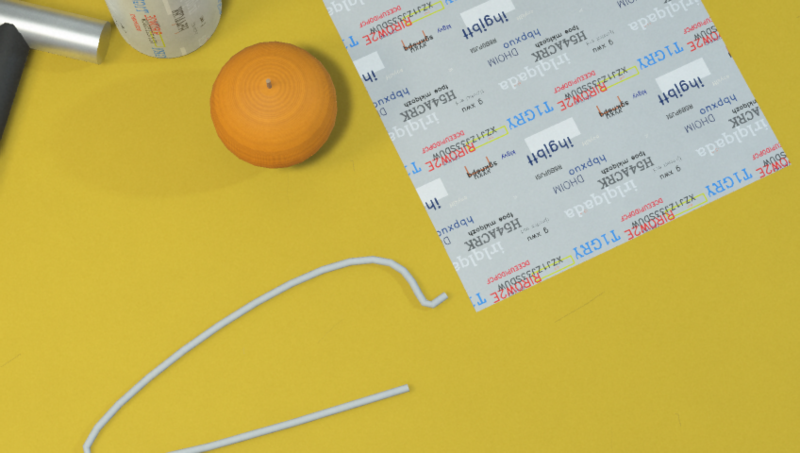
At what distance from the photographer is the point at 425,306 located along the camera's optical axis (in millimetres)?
993

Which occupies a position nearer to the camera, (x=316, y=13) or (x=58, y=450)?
(x=58, y=450)

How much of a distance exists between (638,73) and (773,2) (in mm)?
96

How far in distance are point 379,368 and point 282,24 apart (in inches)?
8.70

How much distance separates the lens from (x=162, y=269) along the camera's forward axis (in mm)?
1001

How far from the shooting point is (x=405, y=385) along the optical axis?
3.217 feet

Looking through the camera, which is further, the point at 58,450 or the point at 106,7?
the point at 106,7

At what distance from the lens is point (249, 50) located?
97.3 centimetres

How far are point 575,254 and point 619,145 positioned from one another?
0.238ft

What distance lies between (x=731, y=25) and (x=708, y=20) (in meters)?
0.01

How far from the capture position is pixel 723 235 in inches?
39.61

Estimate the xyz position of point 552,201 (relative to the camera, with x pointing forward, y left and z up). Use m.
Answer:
(1.011, -0.091, 0.015)

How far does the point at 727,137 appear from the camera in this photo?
3.347ft

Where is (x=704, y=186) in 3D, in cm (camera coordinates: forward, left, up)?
(101.3, -18.2, 2.4)

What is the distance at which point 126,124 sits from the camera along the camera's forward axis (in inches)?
40.24

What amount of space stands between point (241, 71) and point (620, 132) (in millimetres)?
232

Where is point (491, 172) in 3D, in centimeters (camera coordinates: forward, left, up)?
(101.5, -5.5, 3.2)

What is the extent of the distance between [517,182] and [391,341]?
122 millimetres

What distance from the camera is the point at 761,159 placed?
3.337 feet

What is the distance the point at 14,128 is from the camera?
1021 millimetres
